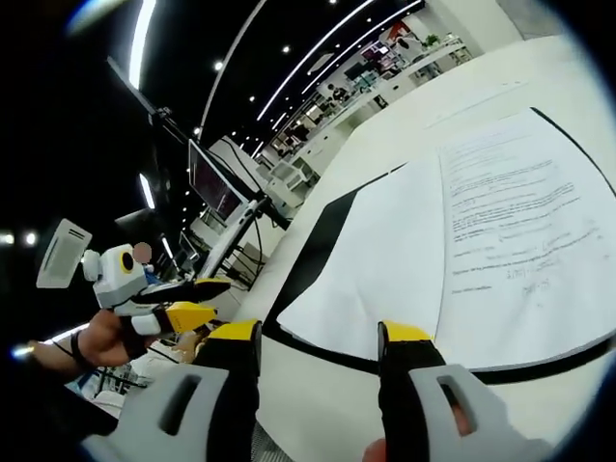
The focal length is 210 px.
Which one is closer up, the spot at (337, 77) or the spot at (378, 189)?
the spot at (378, 189)
Of the two, the spot at (481, 256) and the blank page near (385, 261), which is closest to the camera?
the spot at (481, 256)
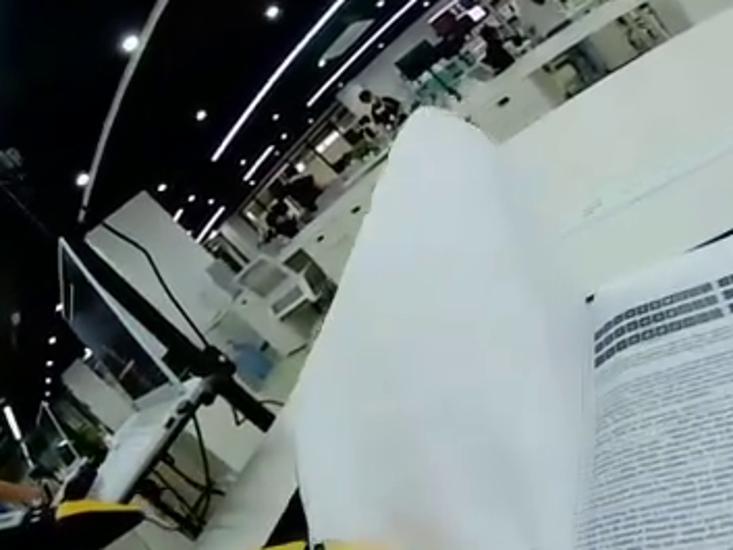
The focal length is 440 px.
Which one is closer up, the spot at (235, 256) or the spot at (536, 111)?
the spot at (536, 111)
Of the two, the spot at (611, 250) and the spot at (673, 266), which is closest to the camera?
the spot at (673, 266)
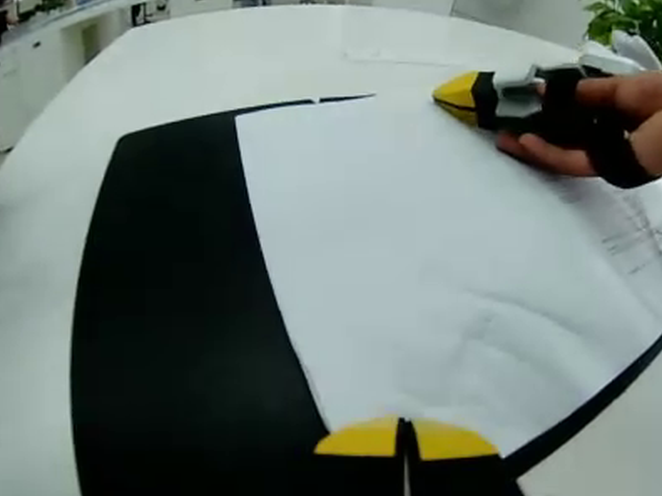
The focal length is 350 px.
Which one is closer up, the potted plant near (651, 15) or the spot at (169, 186)?
the spot at (169, 186)
Of the two, the spot at (646, 32) and the spot at (109, 289), which is closest to the camera?
the spot at (109, 289)
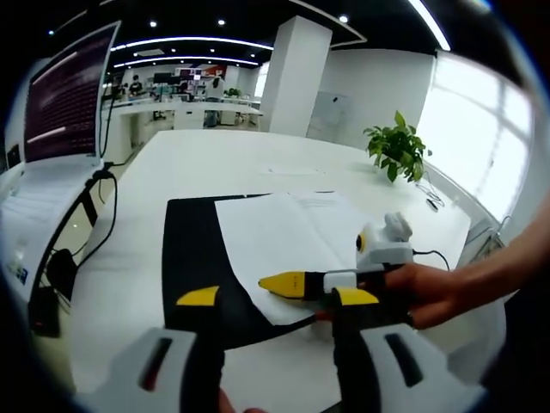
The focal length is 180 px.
Which one is closer up, the potted plant near (397, 145) or the white pillar near (292, 73)?
the potted plant
Of the two, the spot at (339, 160) and the spot at (357, 97), which is closest to the camera?
the spot at (339, 160)
